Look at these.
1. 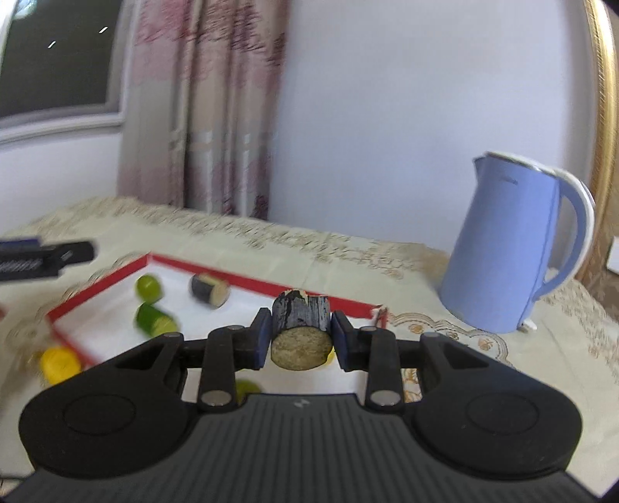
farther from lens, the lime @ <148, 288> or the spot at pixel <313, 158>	the spot at pixel <313, 158>
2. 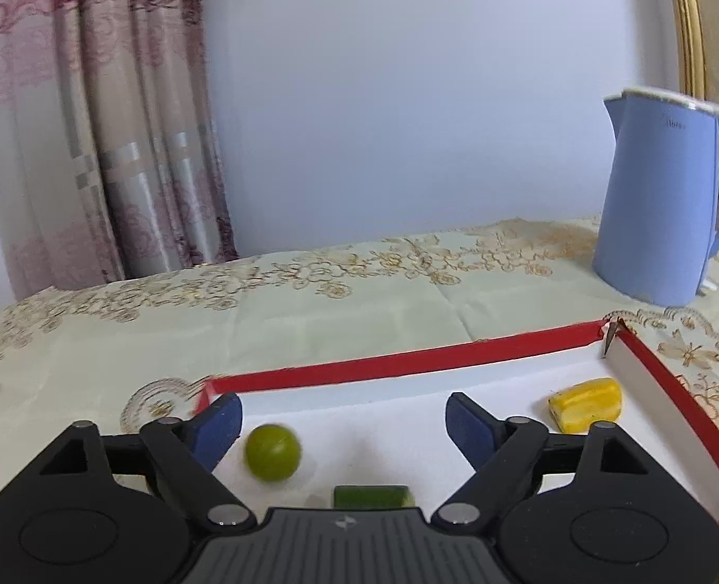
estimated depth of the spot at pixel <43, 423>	24.2 centimeters
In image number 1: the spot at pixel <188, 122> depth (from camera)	85.2 centimeters
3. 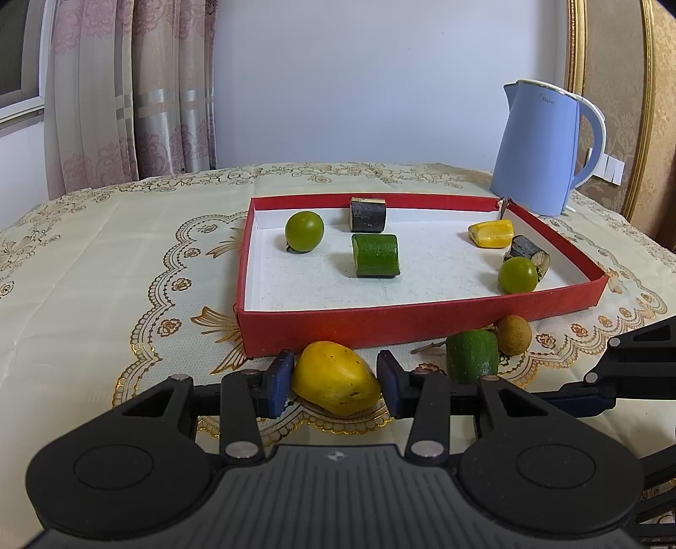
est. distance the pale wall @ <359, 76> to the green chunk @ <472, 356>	107.4 centimeters
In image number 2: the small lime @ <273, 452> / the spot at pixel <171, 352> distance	18.6 centimeters
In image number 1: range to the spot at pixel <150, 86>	72.1 centimeters
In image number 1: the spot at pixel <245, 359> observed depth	8.6 centimeters
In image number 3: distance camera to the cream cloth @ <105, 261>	25.2 centimeters
